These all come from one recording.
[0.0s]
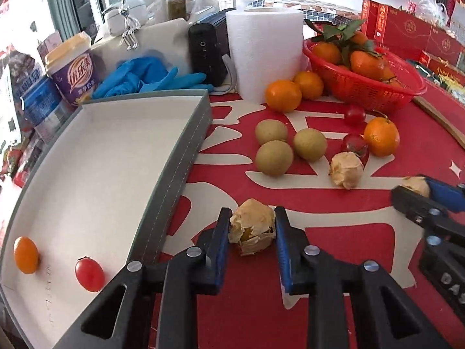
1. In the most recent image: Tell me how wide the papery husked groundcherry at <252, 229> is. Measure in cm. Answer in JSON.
{"estimate_cm": 2.3}
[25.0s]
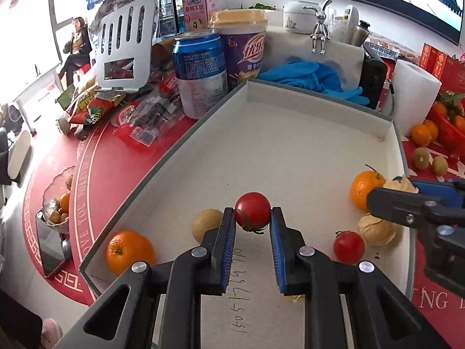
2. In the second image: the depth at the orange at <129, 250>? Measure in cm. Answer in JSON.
{"estimate_cm": 10.1}
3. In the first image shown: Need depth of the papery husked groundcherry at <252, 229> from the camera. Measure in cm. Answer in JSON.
{"estimate_cm": 9.8}
